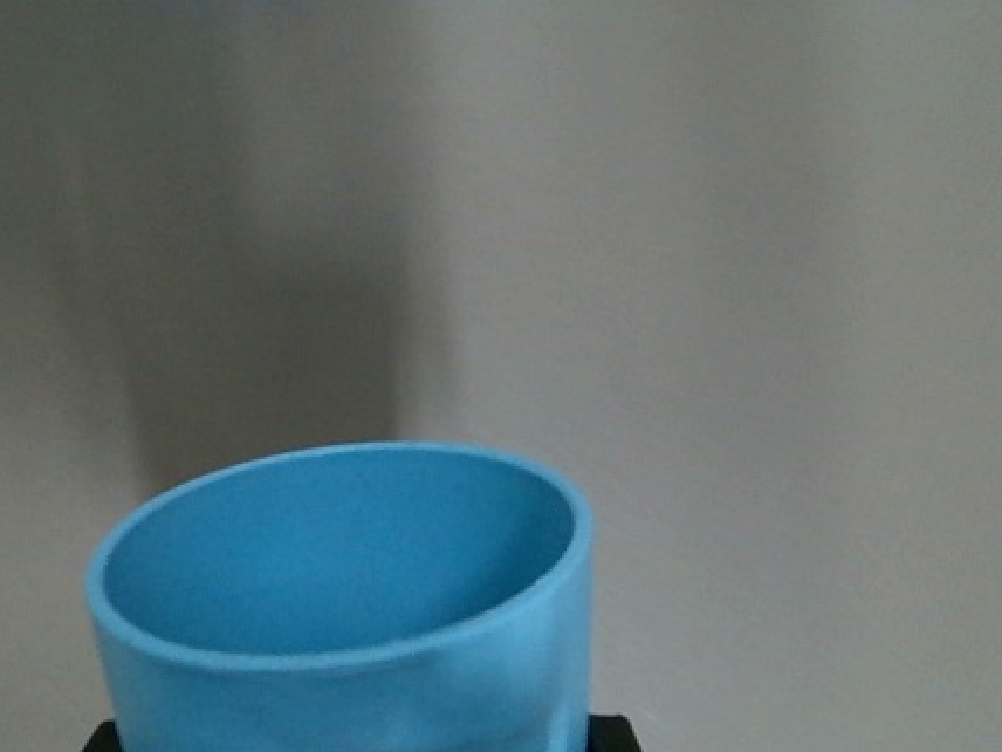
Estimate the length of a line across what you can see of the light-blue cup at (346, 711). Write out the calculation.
Actual span ≈ 7.0 cm
Edge pixels: (115, 711), (586, 711)
Span in pixels = 586 - 115 = 471 px
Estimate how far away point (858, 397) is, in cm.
25.0
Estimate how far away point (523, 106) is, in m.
0.233
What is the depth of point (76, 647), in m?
0.236
